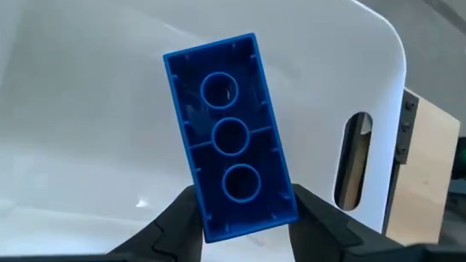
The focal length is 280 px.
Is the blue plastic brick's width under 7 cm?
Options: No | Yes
Yes
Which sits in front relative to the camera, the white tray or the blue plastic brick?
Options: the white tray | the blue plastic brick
the blue plastic brick
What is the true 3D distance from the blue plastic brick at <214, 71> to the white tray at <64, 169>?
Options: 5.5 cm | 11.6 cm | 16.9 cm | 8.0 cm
11.6 cm
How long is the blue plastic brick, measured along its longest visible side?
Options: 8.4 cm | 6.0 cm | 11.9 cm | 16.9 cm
6.0 cm
